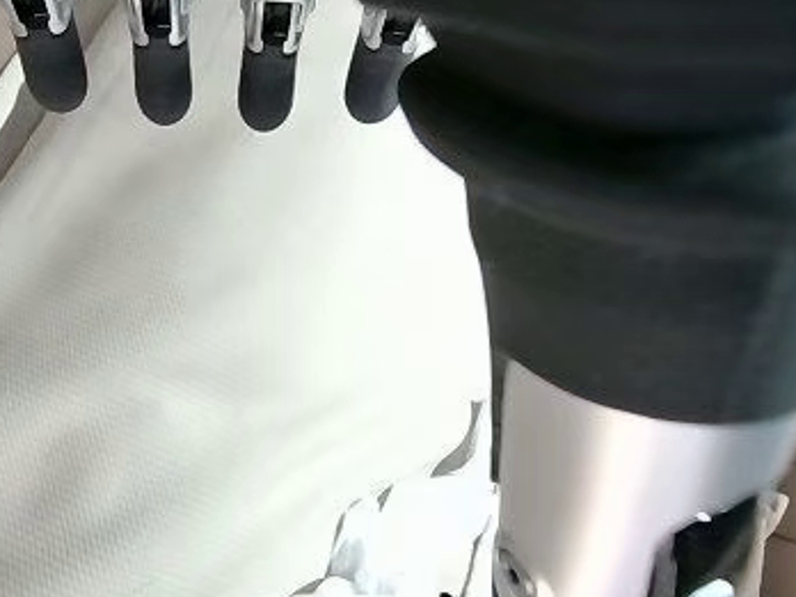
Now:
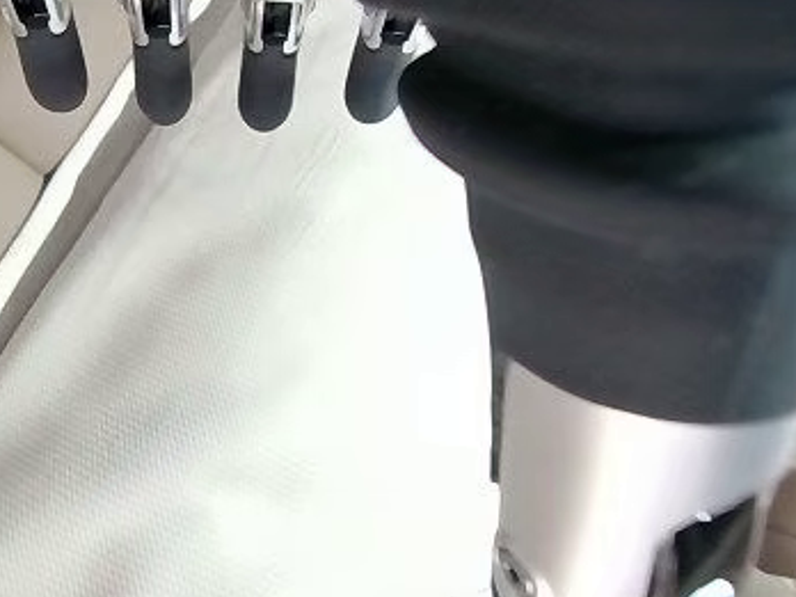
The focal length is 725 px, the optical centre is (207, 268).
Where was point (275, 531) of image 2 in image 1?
[221, 420]
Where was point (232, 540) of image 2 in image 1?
[180, 429]
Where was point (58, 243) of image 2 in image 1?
[1, 152]
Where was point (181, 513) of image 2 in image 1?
[130, 405]
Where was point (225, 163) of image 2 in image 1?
hidden
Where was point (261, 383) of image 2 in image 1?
[206, 281]
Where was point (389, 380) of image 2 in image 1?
[331, 278]
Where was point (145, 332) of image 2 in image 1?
[91, 236]
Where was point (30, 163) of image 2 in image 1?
out of view
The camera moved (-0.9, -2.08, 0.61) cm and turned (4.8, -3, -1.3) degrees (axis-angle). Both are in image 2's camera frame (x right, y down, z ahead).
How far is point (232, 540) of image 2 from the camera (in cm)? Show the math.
Match in image 1: (180, 429)
Lens distortion: small
Without the rotation = (180, 429) rotated by (-4.8, 3, 1.3) degrees = (213, 494)
Shift in y = 494 - 540 = -46 px
Pixels from centre = 494 - 268 = 226 px
Depth = (focal length * move down - pixels from centre * move ahead) / shift = (725 * (-2.08) - 226 * 0.61) / (-46) = (-1508 - 137.86) / (-46) = -1645.86 / (-46) = 35.8 cm
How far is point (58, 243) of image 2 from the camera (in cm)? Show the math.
Match in image 1: (1, 152)
Lens distortion: small
Without the rotation = (1, 152) rotated by (-4.8, 3, 1.3) degrees = (45, 211)
Shift in y = 211 - 243 = -32 px
Pixels from centre = 211 - 268 = -57 px
Depth = (focal length * move down - pixels from centre * move ahead) / shift = (725 * (-2.08) - (-57) * 0.61) / (-32) = (-1508 - (-34.77)) / (-32) = -1473.23 / (-32) = 46.0 cm
